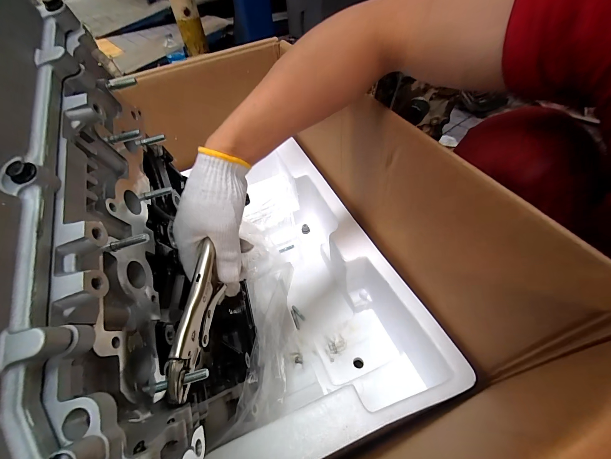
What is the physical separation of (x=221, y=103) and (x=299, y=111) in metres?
0.484

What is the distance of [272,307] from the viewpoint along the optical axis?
1.606ft

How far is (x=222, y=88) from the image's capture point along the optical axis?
25.95 inches

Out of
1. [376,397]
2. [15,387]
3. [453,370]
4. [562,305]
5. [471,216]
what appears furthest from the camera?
[376,397]

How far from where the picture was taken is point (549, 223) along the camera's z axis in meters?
0.201

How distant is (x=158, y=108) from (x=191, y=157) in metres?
0.147

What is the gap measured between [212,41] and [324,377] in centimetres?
258.0

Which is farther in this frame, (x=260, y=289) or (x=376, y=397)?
(x=260, y=289)

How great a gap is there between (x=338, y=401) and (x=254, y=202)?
538 mm

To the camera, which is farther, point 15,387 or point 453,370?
point 453,370

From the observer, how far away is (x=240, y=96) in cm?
69.1

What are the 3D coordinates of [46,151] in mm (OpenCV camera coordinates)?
(-161, -49, 161)

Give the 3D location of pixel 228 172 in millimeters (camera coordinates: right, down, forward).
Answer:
(-83, -62, 279)

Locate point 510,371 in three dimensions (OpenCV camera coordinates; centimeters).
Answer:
(22.8, 15.7, 28.8)

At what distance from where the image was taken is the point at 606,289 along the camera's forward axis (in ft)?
0.584

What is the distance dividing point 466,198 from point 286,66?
0.234m

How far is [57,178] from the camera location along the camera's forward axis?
0.161 m

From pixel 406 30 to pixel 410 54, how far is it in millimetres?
21

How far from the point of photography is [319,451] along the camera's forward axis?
11.80 inches

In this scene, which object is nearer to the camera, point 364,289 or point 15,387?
point 15,387

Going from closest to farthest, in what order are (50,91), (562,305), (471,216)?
(50,91)
(562,305)
(471,216)

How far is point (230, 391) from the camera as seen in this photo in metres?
0.338

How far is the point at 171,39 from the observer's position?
1557mm
